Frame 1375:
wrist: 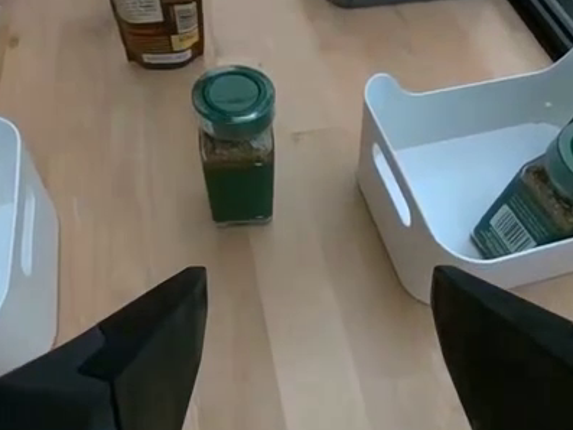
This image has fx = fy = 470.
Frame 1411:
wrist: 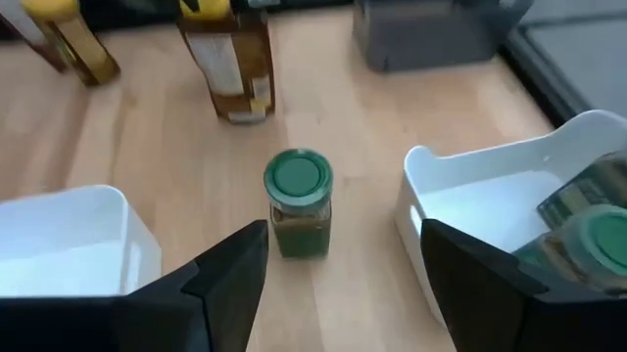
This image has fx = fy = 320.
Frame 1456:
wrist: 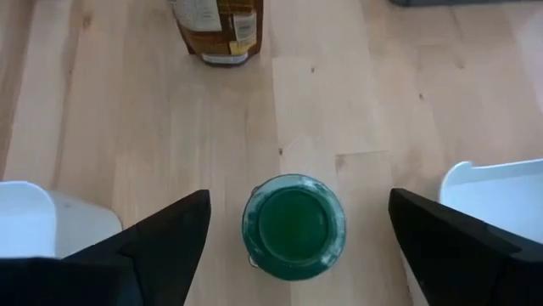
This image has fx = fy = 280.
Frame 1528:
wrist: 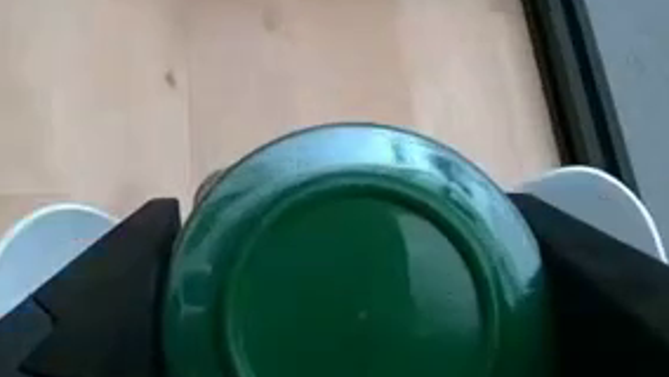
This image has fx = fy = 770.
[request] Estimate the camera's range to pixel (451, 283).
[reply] About 9 centimeters.
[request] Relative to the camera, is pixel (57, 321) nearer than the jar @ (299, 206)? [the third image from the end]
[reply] Yes.
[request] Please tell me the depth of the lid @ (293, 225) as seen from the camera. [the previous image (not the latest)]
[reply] About 12 centimeters.
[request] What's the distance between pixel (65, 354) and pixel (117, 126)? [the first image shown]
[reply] About 34 centimeters.
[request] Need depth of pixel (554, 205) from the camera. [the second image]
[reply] About 28 centimeters.
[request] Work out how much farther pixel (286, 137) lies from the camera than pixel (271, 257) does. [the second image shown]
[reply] About 7 centimeters.
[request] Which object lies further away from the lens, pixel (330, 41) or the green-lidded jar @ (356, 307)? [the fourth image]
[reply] Pixel (330, 41).
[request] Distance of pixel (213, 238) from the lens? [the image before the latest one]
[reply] About 22 centimeters.
